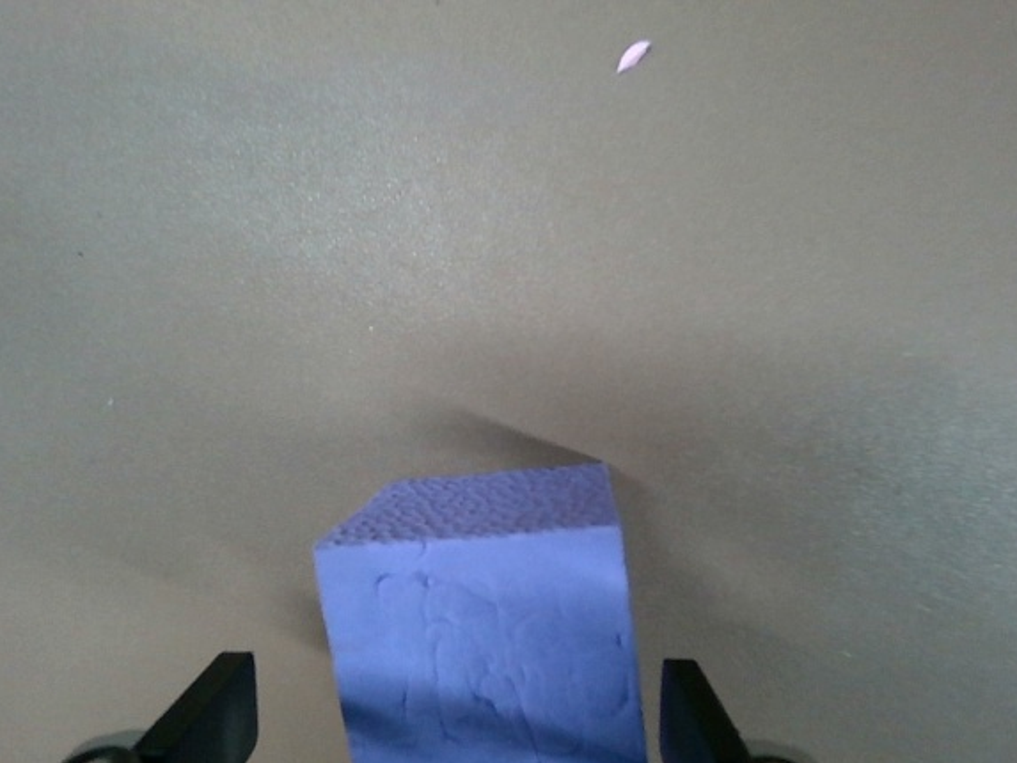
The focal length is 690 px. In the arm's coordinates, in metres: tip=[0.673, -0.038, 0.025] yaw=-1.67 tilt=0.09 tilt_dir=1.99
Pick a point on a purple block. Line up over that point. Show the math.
Purple block: pixel (474, 589)
Where the gripper would land: (459, 693)
Gap right in the image ≈ 0.008 m
Gap up in the image ≈ 0.037 m
Image right, in the arm's axes = (cos(yaw), sin(yaw)) = (cos(-1.67), sin(-1.67)) = (-0.099, -0.995)
Image up, in the arm's axes = (-sin(yaw), cos(yaw)) = (0.995, -0.099)
Move = gap right · image right + gap up · image up = 0.008 · (-0.099, -0.995) + 0.037 · (0.995, -0.099) = (0.036, -0.012) m
New position = tip + move = (0.673, -0.038) + (0.036, -0.012) = (0.709, -0.050) m
Length of the move = √(0.036² + (-0.012)²) = 0.038 m
Lined up before moving (within 0.02 m)? 0.038 ≥ 0.02, so no
